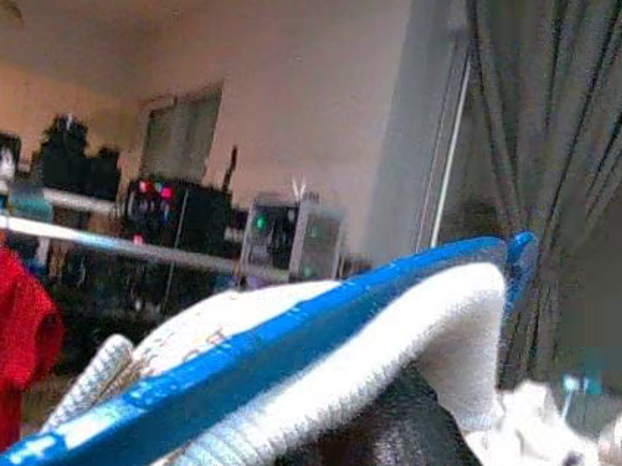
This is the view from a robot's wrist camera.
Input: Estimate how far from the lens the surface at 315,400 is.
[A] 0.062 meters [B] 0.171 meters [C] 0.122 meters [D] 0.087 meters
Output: [A] 0.062 meters
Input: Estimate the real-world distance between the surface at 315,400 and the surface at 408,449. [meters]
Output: 0.011 meters
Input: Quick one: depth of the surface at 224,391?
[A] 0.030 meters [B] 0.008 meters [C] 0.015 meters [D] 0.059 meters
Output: [D] 0.059 meters
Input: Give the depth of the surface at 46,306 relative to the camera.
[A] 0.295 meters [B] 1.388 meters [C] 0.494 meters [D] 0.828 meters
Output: [D] 0.828 meters
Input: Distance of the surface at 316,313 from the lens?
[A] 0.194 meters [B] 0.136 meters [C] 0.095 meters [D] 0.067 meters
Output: [D] 0.067 meters
